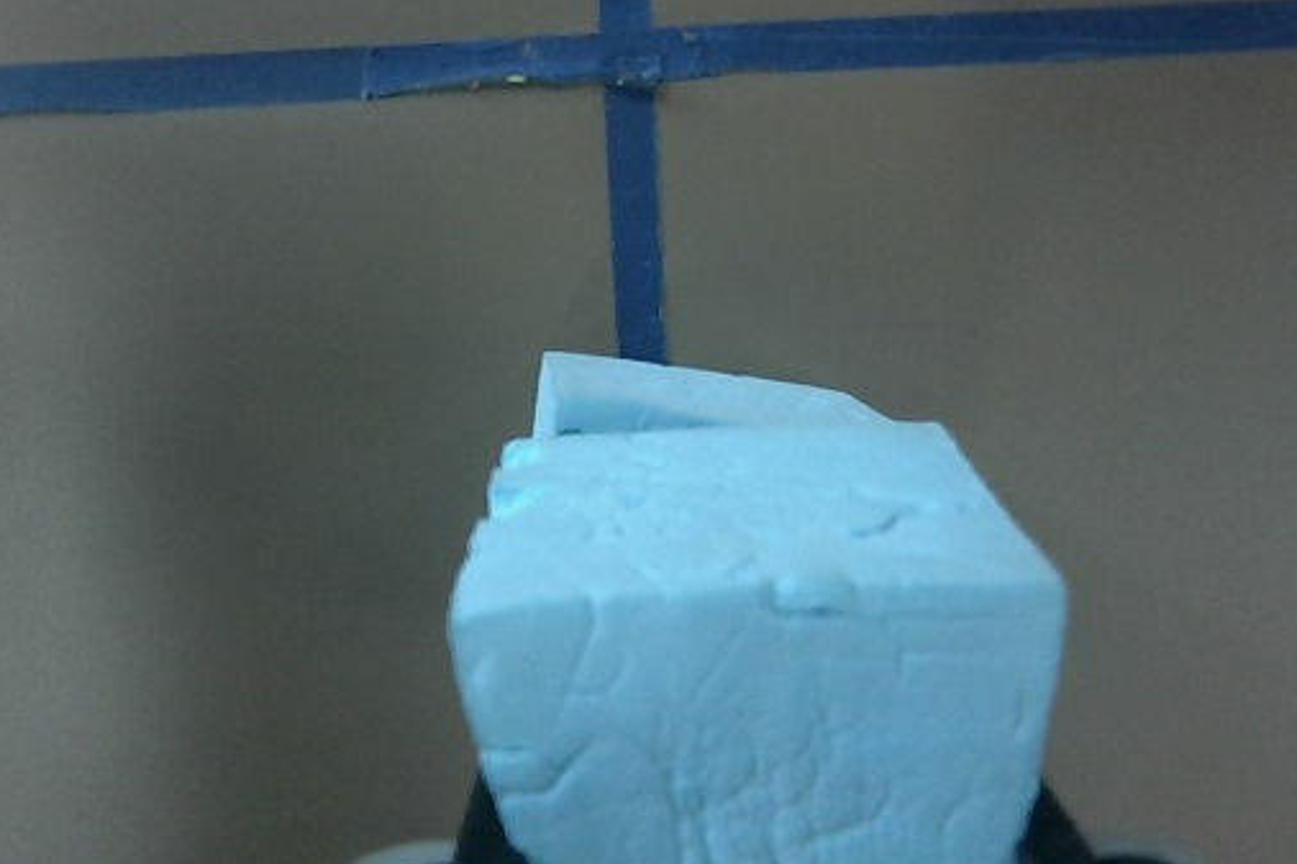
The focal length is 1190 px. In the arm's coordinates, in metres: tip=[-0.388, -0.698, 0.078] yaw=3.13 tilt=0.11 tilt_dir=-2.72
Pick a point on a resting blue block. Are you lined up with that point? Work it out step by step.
Resting blue block: pixel (757, 652)
Where the gripper would land: (679, 604)
Gap right in the picture ≈ -0.005 m (measured parallel to the ground, though from here the point appears right of the landing spot)
Gap up in the picture ≈ 0.031 m (measured parallel to the ground, though from here the point appears below the landing spot)
Picture right, in the arm's axes = (cos(yaw), sin(yaw)) = (cos(3.13), sin(3.13)) = (-1.000, 0.012)
Picture up, in the arm's axes = (-sin(yaw), cos(yaw)) = (-0.012, -1.000)
Move = gap right * picture right + gap up * picture up = -0.005 * (-1.000, 0.012) + 0.031 * (-0.012, -1.000) = (0.005, -0.031) m
Target = tip + move = (-0.388, -0.698) + (0.005, -0.031) = (-0.383, -0.729) m
Distance to move = sqrt(0.005^2 + (-0.031)^2) = 0.031 m
Lined up (within 0.02 m)? 0.031 >= 0.02, so no
